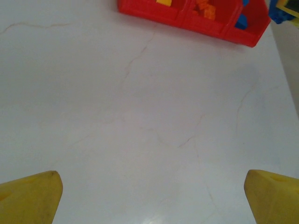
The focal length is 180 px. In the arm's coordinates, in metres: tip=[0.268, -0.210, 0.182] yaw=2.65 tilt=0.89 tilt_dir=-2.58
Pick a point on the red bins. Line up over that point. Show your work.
Red bins: pixel (197, 23)
Going straight down, the gripper lands at: (83, 172)
Offset right in the picture ~ 0.175 m
Offset up in the picture ~ 0.269 m
Picture right, in the arm's axes = (cos(yaw), sin(yaw)) = (cos(2.65), sin(2.65)) = (-0.882, 0.472)
Picture up, in the arm's axes = (-sin(yaw), cos(yaw)) = (-0.472, -0.882)
Move = offset right * picture right + offset up * picture up = 0.175 * (-0.882, 0.472) + 0.269 * (-0.472, -0.882) = (-0.281, -0.155) m
Goal = tip + move = (0.268, -0.210) + (-0.281, -0.155) = (-0.013, -0.365) m
Distance to move = sqrt((-0.281)**2 + (-0.155)**2) = 0.321 m
Lined up before moving (within 0.02 m)? 0.321 >= 0.02, so no
